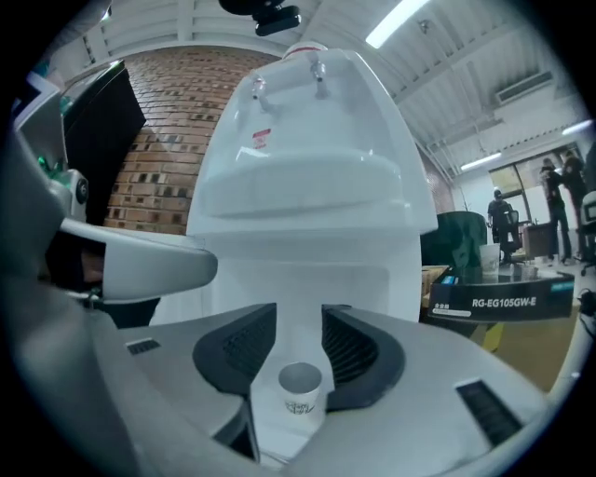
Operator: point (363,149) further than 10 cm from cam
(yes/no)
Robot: yes
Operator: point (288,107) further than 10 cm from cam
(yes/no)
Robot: yes
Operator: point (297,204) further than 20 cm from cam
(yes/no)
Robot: no
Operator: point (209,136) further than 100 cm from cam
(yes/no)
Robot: no
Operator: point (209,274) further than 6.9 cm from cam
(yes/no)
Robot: yes
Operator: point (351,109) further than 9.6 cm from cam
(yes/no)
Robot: yes
